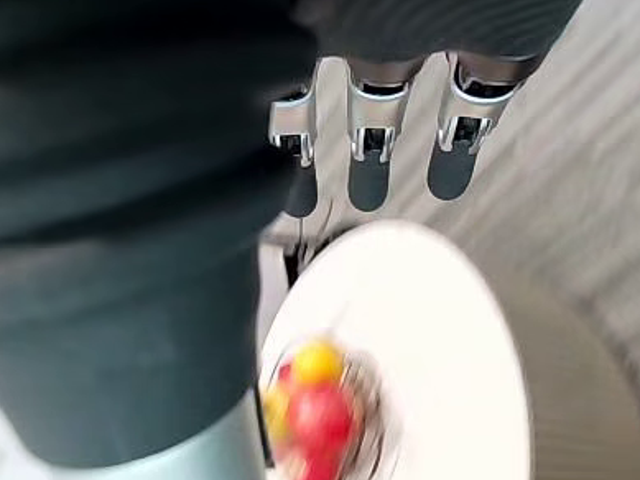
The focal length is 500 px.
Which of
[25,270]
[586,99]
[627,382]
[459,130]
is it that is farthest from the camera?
[586,99]

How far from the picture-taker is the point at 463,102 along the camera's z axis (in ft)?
0.462

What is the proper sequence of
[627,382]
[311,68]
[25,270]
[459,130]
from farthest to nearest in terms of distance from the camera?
[627,382] > [459,130] > [311,68] > [25,270]

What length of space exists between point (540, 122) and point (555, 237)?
0.750ft

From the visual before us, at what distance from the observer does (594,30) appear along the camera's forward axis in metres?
0.851

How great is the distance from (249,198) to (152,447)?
0.119 ft

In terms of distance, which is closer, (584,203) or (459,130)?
(459,130)

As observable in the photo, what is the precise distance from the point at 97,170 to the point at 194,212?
1.2 centimetres

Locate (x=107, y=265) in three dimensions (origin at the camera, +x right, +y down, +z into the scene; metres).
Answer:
(-0.023, 0.003, 0.056)

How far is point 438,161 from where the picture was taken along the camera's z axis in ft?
0.570

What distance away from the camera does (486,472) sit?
0.471 metres

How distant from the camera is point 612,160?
76.1 cm

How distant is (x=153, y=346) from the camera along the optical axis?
0.062 meters

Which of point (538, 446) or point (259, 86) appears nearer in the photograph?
point (259, 86)

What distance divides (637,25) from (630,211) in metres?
0.313

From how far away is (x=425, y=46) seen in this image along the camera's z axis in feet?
0.298

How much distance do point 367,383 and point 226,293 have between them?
2.042ft

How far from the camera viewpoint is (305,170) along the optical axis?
13.8cm

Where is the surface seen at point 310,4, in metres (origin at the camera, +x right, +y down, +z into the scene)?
(-0.001, -0.032, 0.068)

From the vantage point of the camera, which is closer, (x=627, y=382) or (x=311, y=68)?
(x=311, y=68)

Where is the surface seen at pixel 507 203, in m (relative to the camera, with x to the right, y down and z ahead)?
(0.348, -0.068, 0.918)

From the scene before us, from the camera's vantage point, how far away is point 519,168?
919 mm
